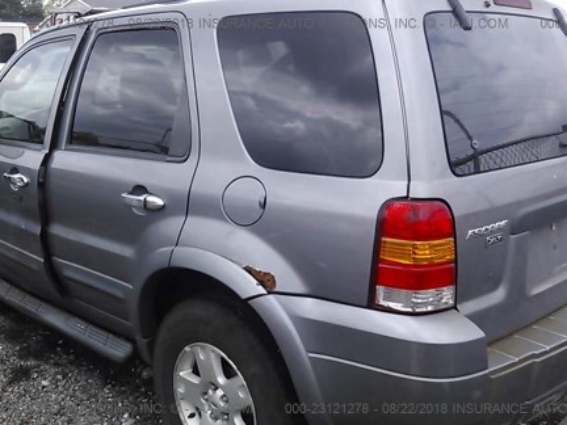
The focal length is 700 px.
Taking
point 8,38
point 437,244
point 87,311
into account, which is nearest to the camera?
point 437,244

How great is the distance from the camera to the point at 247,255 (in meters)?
2.42

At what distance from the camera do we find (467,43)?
7.96 feet

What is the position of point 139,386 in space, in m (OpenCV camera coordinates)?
(-0.77, 0.93, 3.70)

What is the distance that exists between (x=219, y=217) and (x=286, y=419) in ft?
2.50

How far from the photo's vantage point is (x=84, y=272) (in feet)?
10.8

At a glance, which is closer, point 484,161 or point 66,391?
point 484,161

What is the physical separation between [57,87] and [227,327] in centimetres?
166

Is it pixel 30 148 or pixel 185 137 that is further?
pixel 30 148

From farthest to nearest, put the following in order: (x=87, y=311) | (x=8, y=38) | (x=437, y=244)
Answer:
(x=8, y=38)
(x=87, y=311)
(x=437, y=244)

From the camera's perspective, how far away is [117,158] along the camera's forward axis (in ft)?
10.0

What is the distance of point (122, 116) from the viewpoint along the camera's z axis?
313cm

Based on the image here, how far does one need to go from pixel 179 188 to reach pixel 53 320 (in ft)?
4.52

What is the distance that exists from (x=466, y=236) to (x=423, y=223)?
17cm

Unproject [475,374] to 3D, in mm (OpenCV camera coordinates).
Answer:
(600, 506, 2171)

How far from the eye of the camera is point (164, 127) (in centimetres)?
290

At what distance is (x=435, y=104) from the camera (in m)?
2.22

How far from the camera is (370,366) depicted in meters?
2.19

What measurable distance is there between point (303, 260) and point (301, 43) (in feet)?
2.51

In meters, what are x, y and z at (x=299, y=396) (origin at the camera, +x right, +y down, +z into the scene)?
(0.06, 0.63, 2.37)

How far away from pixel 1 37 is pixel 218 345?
16.3 m

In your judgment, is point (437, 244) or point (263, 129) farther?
point (263, 129)

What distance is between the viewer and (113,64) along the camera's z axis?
3249 millimetres
